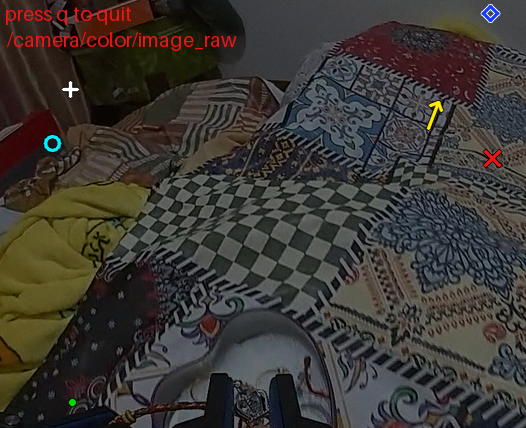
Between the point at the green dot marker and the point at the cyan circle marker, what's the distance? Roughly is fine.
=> ~1069 mm
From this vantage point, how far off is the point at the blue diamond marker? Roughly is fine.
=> 1114 mm or so.
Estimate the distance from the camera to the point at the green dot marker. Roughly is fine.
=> 268 mm, roughly.
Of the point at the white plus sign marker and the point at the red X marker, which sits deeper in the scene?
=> Probably the point at the white plus sign marker.
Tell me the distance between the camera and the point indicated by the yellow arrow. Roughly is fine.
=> That's 593 mm.
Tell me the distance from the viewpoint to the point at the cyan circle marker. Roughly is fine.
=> That's 1150 mm.
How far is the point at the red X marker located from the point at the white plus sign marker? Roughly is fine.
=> Straight line: 1703 mm.
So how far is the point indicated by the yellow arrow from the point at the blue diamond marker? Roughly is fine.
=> Approximately 851 mm.
